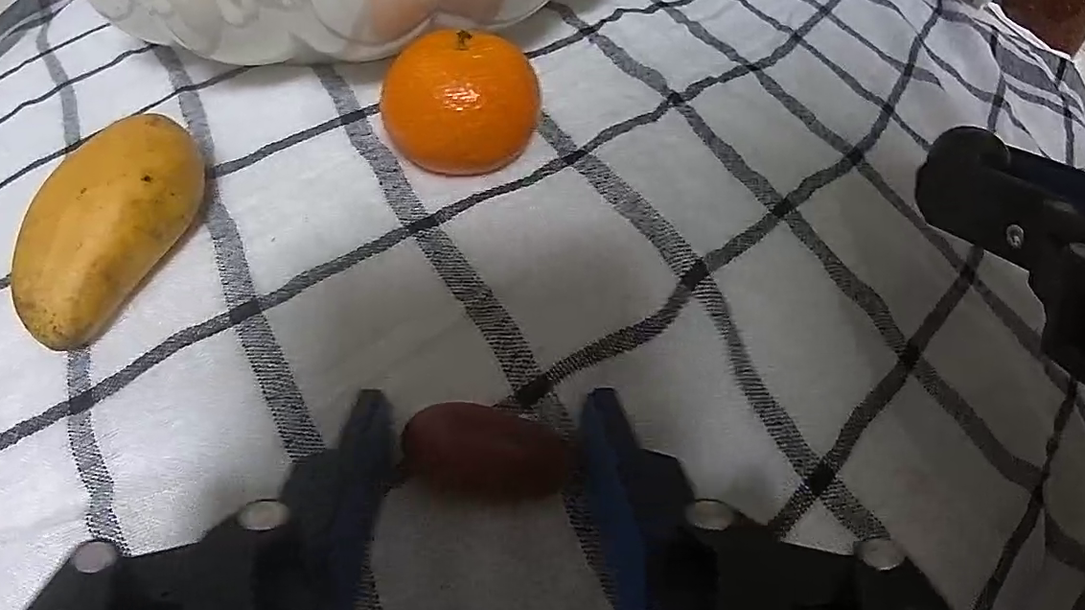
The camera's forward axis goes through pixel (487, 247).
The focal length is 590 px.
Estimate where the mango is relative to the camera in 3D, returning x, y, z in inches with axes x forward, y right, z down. (5.2, -3.9, -0.2)
